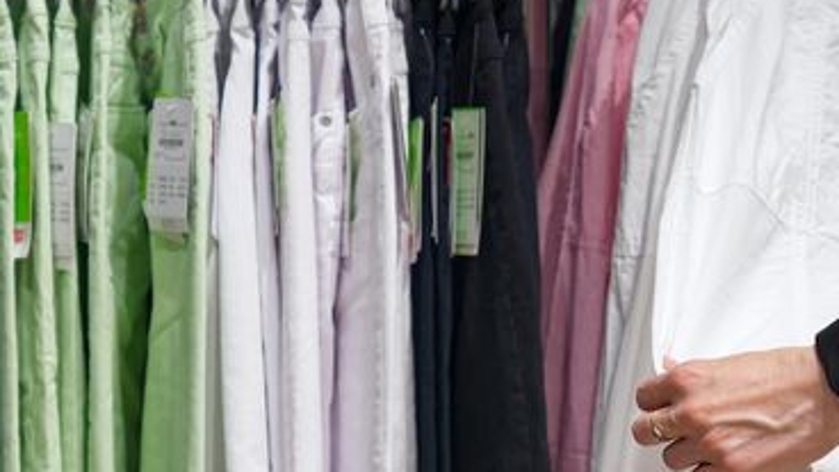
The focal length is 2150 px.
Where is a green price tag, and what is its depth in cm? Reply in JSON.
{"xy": [468, 178], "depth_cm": 138.1}
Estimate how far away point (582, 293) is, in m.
1.429
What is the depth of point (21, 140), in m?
1.317
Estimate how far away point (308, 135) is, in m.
1.354
